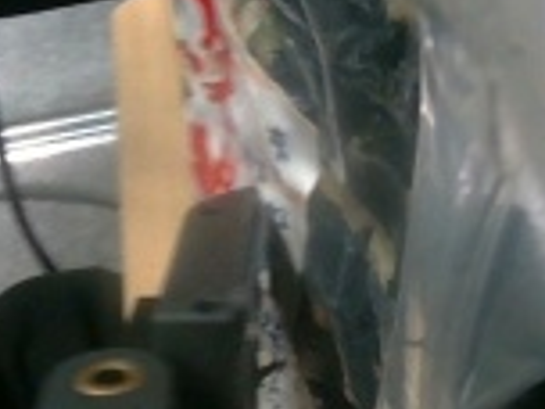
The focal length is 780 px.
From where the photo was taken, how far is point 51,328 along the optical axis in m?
0.383

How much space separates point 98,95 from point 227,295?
1.540 metres

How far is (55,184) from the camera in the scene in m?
1.400

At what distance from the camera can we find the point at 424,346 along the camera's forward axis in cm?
8.1

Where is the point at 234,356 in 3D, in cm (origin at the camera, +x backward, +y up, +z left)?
(-7.7, -1.5, 0.4)

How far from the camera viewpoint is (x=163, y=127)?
441 mm

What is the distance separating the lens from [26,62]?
66.16 inches

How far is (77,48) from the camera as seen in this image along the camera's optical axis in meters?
1.690

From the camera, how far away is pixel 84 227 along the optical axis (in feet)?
4.312

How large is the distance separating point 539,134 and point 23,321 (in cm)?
35.7

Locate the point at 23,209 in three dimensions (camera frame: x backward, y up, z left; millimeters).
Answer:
(-1370, -10, 438)

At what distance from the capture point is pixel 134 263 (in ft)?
1.240

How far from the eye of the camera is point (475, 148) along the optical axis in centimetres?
7.3

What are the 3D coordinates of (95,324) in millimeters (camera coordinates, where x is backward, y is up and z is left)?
(-387, -60, 88)

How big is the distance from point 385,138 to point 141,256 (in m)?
0.308
